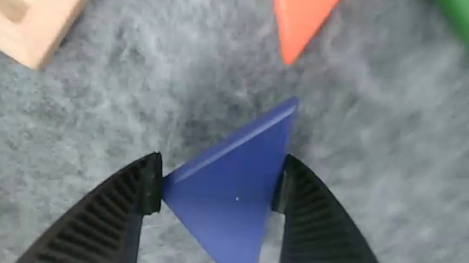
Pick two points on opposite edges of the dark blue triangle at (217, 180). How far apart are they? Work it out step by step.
Real size ~ 3.1 cm
Endpoints: (175, 169), (274, 197)
Apparent size = sqrt((274 - 175)**2 + (197 - 169)**2) = 103 px
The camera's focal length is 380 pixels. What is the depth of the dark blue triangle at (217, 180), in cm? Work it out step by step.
Distance = focal length * real size / apparent size = 380 * 3.1 / 103 = 11.4 cm
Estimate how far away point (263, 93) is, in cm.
12.0
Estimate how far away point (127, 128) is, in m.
0.13
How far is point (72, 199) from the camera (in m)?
0.14
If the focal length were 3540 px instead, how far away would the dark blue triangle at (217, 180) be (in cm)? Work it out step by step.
Distance = focal length * real size / apparent size = 3540 * 3.1 / 103 = 106.5 cm
